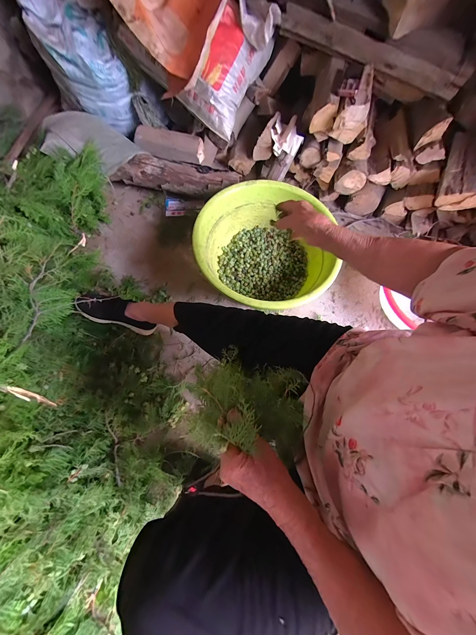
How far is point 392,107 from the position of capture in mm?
822

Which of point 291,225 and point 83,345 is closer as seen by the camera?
point 291,225

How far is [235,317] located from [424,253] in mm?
379

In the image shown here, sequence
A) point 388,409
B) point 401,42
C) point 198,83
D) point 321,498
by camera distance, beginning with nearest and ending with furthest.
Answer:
1. point 388,409
2. point 321,498
3. point 401,42
4. point 198,83

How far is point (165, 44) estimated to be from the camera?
667mm

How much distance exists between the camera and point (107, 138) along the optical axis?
2.822 feet

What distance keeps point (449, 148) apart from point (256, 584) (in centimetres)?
114.6

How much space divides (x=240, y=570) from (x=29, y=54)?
5.318ft

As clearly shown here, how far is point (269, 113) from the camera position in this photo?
2.930 feet

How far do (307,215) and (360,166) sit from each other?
23.29 inches

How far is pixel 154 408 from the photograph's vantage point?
0.695m

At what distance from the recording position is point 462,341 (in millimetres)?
214

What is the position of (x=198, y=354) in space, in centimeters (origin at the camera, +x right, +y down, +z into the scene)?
(-13.2, 12.3, 79.9)

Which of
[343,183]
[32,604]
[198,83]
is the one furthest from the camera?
[343,183]

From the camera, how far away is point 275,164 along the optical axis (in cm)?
85.4

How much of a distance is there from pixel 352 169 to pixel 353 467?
0.914 metres

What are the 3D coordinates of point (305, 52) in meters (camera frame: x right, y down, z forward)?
(0.217, -0.851, 0.768)

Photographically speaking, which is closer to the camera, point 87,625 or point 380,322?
point 87,625

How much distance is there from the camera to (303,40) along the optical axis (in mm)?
714

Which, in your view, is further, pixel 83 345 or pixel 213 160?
pixel 213 160

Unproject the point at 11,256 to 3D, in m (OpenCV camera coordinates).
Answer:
(-0.480, -0.130, 0.505)

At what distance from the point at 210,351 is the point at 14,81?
1.228 metres

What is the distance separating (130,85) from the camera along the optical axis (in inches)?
32.76
